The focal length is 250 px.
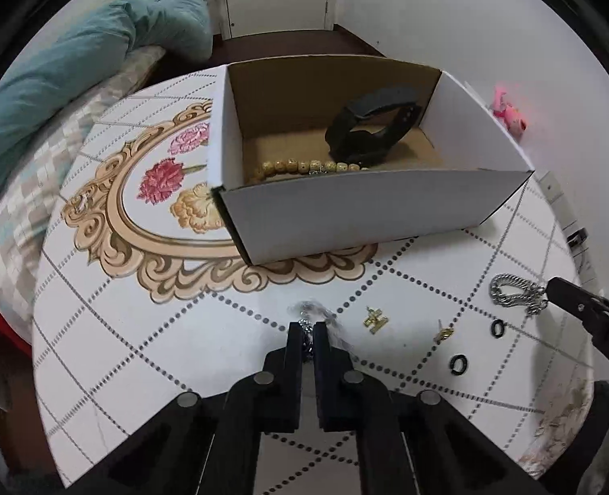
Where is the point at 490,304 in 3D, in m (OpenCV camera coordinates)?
(0.132, 0.037, 0.135)

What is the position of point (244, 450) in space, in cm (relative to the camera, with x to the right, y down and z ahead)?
(-1.5, 5.1, 4.5)

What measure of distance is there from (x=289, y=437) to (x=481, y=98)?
1.001 meters

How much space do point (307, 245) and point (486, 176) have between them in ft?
0.341

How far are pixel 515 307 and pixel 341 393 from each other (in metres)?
0.161

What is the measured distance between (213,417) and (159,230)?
0.441 feet

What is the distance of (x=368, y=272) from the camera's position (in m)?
0.144

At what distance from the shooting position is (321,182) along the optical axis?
86mm

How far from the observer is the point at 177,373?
0.373ft

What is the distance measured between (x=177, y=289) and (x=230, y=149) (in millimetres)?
87

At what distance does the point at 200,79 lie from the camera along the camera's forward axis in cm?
25.0

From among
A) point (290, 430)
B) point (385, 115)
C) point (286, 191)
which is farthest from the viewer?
point (385, 115)

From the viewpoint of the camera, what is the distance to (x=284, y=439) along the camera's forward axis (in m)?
0.102

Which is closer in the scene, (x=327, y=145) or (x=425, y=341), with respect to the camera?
(x=425, y=341)

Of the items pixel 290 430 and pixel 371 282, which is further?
pixel 371 282

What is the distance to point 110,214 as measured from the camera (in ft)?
0.520

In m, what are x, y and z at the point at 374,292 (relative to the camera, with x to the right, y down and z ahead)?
(0.041, 0.026, 0.138)

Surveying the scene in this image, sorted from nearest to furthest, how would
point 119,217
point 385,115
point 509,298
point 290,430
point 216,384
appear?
1. point 290,430
2. point 216,384
3. point 509,298
4. point 119,217
5. point 385,115

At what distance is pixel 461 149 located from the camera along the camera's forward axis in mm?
160

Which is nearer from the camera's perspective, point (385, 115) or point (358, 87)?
point (358, 87)

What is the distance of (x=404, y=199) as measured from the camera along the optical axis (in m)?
0.107

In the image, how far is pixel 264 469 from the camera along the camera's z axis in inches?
3.63

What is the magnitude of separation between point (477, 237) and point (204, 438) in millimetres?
206
